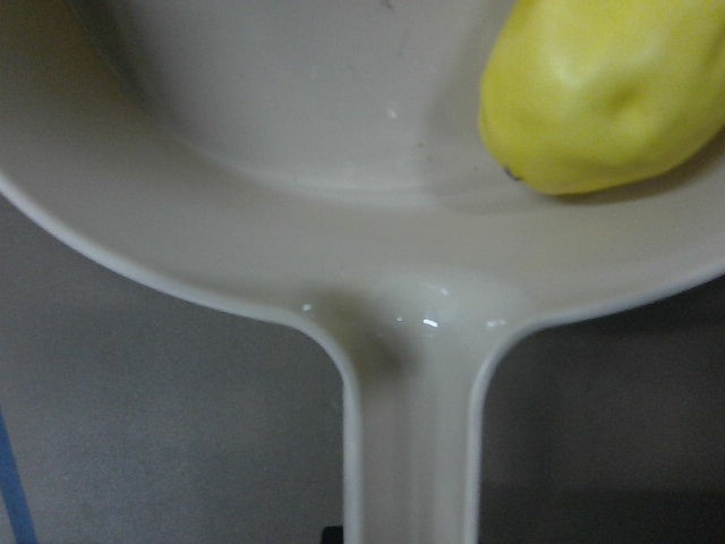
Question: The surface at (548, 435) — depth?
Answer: ~19.5cm.

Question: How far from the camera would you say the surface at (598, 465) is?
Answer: ~19.8cm.

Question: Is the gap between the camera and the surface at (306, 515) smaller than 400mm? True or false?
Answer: True.

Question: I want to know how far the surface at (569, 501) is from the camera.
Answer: ~20.4cm.

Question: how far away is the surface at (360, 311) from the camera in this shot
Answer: ~13.2cm.

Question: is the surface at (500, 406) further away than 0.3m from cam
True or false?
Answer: False.

